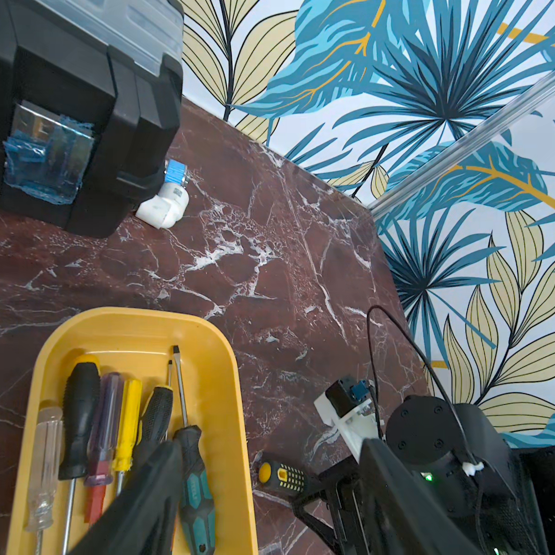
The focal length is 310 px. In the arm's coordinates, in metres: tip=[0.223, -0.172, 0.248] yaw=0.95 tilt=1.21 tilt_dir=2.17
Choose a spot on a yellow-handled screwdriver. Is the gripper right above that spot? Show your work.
Yellow-handled screwdriver: pixel (133, 386)
Going straight down, the gripper lands at: (70, 484)
Offset right in the picture ~ 0.027 m
Offset up in the picture ~ 0.072 m
Picture right, in the arm's axes = (cos(yaw), sin(yaw)) = (cos(0.95), sin(0.95)) = (0.582, 0.813)
Picture up, in the arm's axes = (-sin(yaw), cos(yaw)) = (-0.813, 0.582)
Move = offset right * picture right + offset up * picture up = 0.027 * (0.582, 0.813) + 0.072 * (-0.813, 0.582) = (-0.043, 0.064) m
New position = tip + move = (0.223, -0.172) + (-0.043, 0.064) = (0.180, -0.108) m
Length of the move = sqrt((-0.043)**2 + 0.064**2) = 0.077 m
Lined up (within 0.02 m)? 0.077 >= 0.02, so no
